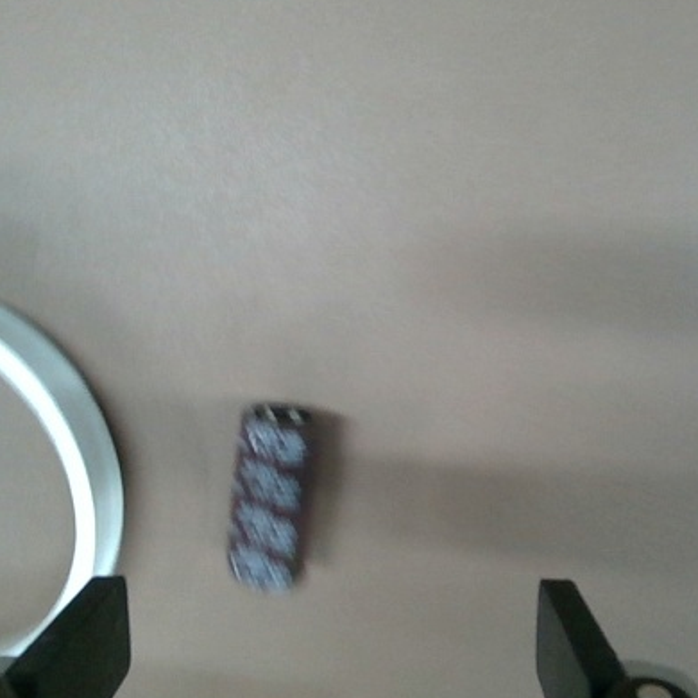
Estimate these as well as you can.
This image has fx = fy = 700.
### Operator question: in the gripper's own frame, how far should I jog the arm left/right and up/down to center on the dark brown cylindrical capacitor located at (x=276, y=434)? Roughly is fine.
Left 1 in and up 1 in

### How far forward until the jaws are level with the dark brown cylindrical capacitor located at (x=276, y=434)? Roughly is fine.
3 in

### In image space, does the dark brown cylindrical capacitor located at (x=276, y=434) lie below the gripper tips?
No

